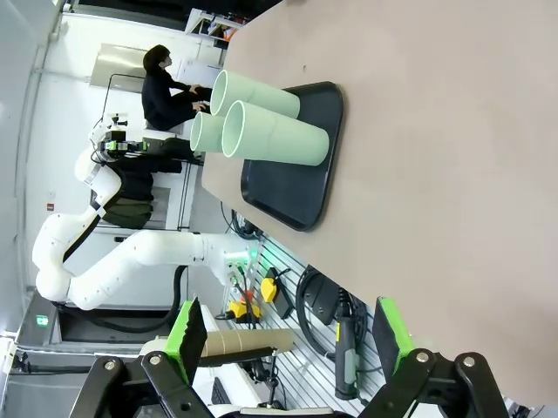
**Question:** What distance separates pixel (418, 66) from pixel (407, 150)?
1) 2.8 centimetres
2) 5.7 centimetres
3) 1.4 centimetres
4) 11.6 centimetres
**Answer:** 4) 11.6 centimetres

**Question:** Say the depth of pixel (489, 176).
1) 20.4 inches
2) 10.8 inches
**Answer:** 2) 10.8 inches

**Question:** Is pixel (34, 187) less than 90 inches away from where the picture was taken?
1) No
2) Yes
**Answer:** 1) No

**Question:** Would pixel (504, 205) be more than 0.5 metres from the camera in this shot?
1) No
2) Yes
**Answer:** 1) No

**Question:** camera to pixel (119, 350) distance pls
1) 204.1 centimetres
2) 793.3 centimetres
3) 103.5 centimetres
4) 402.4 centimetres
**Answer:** 4) 402.4 centimetres

